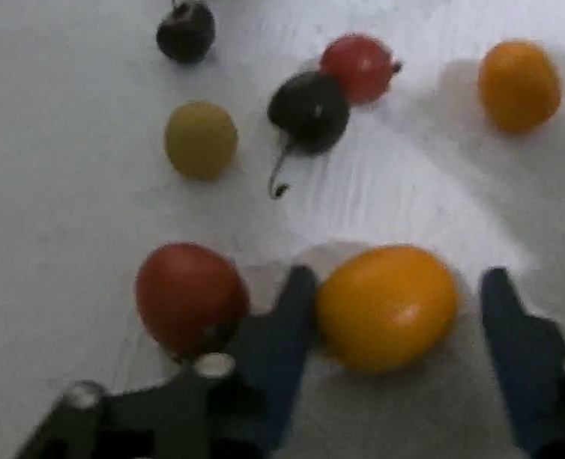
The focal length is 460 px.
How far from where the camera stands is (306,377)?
122 millimetres

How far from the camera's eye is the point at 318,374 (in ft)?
0.400

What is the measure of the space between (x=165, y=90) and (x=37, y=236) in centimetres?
8.0

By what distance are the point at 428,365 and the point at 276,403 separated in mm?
56

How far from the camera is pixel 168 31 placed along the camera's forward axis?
17.5 centimetres

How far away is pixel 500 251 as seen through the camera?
0.133 m

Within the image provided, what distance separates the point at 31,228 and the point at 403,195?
13.6 cm

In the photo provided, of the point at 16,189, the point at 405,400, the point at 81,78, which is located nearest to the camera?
the point at 405,400

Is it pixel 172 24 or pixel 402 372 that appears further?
pixel 172 24

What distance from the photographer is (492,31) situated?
7.34 inches

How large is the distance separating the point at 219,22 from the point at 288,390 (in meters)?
0.179

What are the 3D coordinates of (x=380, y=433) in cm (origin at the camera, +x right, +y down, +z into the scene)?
(2.3, 5.5, 11.1)

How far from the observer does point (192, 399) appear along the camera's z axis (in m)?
0.077

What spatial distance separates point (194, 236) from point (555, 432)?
116 mm

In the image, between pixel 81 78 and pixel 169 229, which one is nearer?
pixel 169 229

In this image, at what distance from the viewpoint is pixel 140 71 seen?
19.3 cm

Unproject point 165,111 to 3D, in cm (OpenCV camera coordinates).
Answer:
(-4.9, -4.6, 17.8)

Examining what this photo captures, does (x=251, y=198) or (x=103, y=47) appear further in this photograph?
(x=103, y=47)

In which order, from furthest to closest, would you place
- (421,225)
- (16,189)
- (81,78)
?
1. (81,78)
2. (16,189)
3. (421,225)

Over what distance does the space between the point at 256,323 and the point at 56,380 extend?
2.99 inches

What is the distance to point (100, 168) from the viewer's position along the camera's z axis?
0.543 ft

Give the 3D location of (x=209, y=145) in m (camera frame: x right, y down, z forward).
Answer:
(-0.024, -0.026, 0.145)

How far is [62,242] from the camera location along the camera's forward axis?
0.151 m
